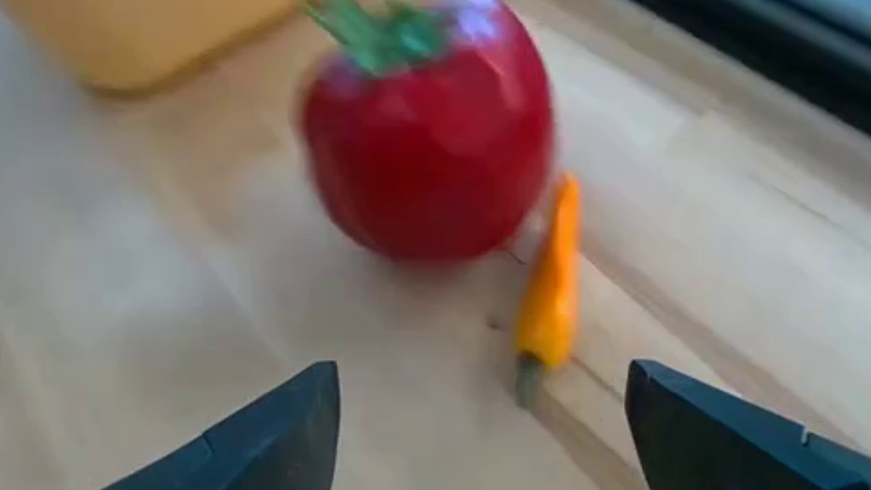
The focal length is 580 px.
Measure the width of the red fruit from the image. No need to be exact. about 6 cm
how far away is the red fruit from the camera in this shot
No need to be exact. about 12 cm
